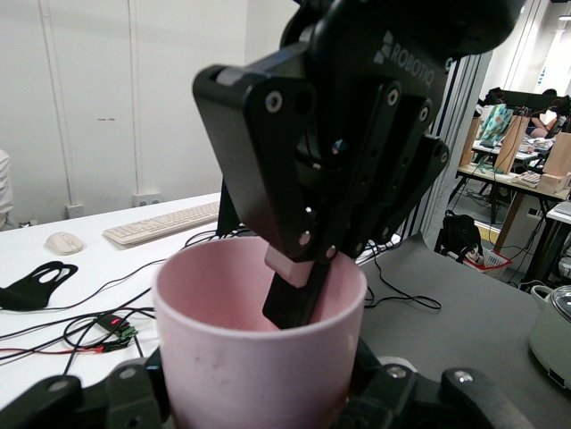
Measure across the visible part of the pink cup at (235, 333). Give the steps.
Physical span ≈ 6.3 cm
Endpoints: (159, 333), (359, 333)
Span in the image = 359 - 159 = 200 px
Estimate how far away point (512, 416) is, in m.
0.089
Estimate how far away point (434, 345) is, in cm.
74.3
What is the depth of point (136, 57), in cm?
199.0
